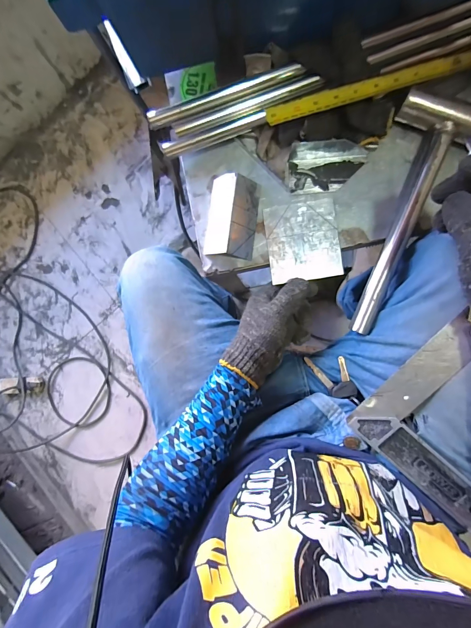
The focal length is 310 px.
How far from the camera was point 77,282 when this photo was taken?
3.204 ft

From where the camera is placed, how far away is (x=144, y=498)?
33.1 cm

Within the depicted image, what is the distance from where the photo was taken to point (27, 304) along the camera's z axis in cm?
98.6

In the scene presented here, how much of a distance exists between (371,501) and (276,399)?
166 mm

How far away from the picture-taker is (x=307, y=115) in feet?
1.18

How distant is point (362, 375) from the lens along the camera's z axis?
1.289 feet

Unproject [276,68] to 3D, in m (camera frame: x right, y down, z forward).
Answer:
(0.051, -0.301, 0.382)

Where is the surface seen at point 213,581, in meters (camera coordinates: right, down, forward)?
(-0.016, 0.193, 0.225)

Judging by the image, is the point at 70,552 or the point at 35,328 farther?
the point at 35,328

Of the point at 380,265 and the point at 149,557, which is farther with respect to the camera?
the point at 380,265

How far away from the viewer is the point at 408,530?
0.28 m

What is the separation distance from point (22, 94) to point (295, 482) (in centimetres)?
115.4

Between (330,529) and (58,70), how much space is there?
1.20 metres

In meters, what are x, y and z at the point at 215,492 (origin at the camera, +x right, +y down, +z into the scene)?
(-0.025, 0.217, 0.380)

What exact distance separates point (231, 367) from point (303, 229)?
200 mm

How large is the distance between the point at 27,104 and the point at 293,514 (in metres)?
1.19

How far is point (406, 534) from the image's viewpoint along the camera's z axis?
278 millimetres

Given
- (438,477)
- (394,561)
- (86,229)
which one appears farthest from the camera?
(86,229)

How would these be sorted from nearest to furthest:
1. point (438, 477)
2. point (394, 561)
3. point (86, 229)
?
point (394, 561), point (438, 477), point (86, 229)

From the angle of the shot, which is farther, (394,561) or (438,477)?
(438,477)

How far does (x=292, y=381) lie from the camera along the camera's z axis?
431 mm

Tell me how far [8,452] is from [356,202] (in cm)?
121.1

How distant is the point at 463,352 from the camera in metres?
0.33
